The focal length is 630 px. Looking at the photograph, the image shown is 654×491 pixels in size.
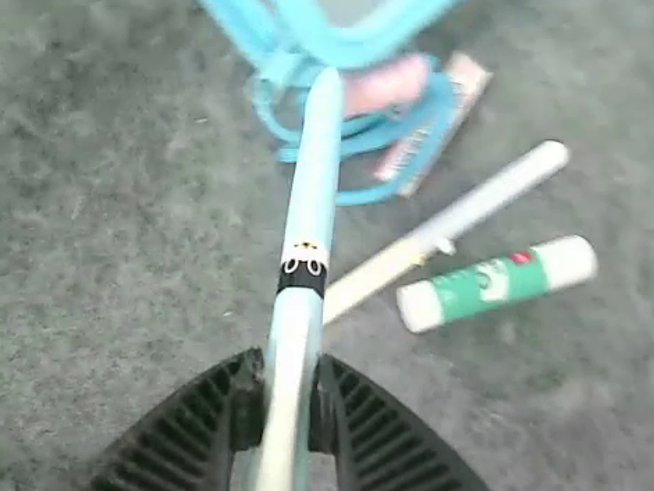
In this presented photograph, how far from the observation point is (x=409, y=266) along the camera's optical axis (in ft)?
0.858

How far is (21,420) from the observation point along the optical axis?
0.251 metres

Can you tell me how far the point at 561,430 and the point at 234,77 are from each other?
8.26 inches

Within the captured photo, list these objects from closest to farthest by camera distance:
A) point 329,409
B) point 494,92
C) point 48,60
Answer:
point 329,409
point 48,60
point 494,92

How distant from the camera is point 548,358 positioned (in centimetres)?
27.9

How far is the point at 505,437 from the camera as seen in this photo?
0.912 feet

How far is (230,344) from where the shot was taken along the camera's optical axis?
26.0 centimetres

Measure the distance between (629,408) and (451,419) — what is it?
0.085 meters

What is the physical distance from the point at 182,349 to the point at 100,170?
0.079 m

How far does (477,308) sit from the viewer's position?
258 mm

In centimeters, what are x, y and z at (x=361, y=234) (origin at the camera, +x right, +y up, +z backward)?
(1.4, 0.5, -26.4)

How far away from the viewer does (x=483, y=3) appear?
26.4 centimetres

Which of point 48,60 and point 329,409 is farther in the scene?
point 48,60

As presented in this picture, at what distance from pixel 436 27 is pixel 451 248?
9.1 centimetres

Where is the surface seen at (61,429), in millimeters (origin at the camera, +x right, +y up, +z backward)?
(-107, -75, -253)

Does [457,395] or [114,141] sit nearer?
[114,141]

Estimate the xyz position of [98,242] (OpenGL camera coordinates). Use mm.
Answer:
(-91, 1, -251)

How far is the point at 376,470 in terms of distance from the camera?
0.319 ft

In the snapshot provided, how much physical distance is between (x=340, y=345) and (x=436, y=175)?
83 millimetres

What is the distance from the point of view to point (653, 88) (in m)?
0.277

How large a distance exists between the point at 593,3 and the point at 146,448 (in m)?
0.260

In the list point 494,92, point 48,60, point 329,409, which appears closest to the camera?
point 329,409
